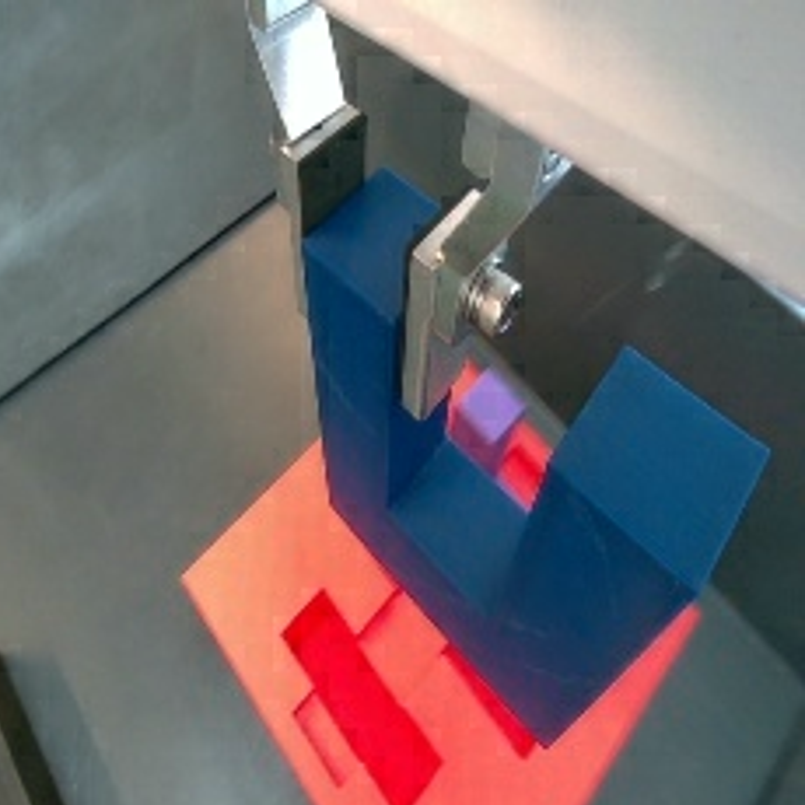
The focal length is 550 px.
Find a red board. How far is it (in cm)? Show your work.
Position in the image: (425, 782)
Edges: (197, 605), (601, 781)
Size in the image = √((601 - 197)² + (781 - 605)²) = 441 px
Physical size ≈ 24.6 cm
Distance = focal length × physical size / size in the image = 550 × 24.6 / 441 = 30.7 cm
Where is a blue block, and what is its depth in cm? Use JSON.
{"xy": [635, 509], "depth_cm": 10.0}
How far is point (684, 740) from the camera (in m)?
0.362
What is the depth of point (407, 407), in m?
0.138
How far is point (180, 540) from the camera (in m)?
0.409
